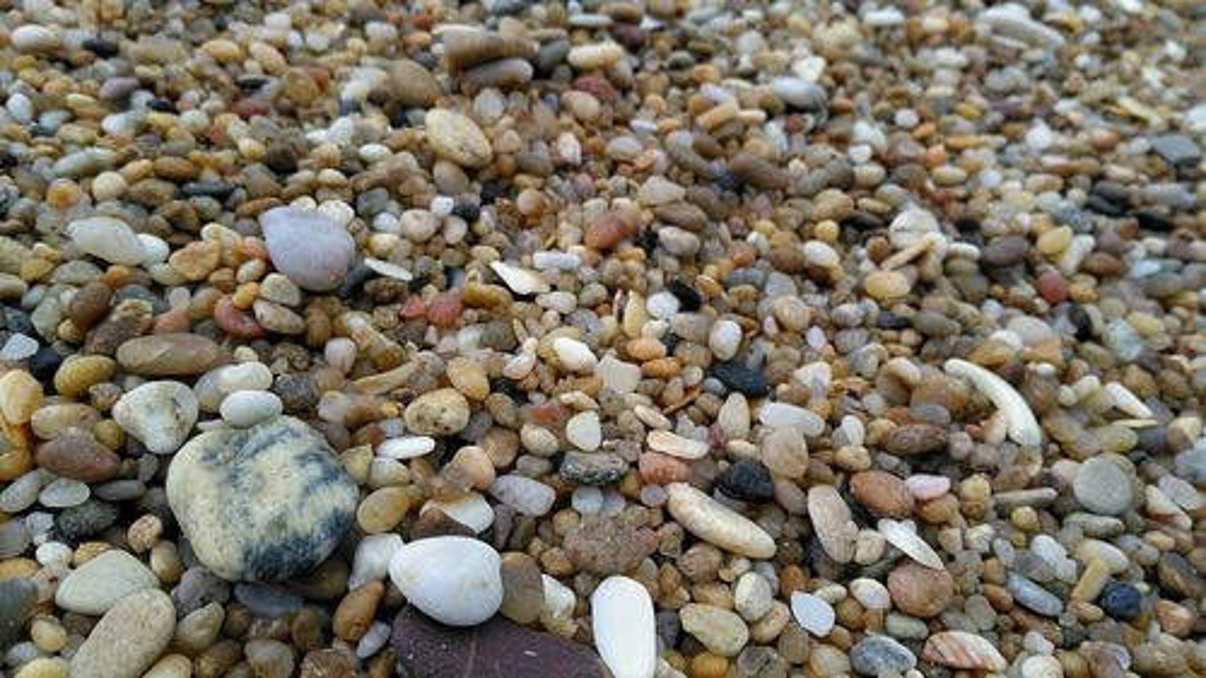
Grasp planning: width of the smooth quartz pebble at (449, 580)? about 2 cm
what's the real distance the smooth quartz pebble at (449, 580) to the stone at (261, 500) about 4 cm
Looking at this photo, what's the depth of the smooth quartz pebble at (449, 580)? about 30 cm
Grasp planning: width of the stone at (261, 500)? about 4 cm
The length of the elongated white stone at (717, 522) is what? about 3 cm
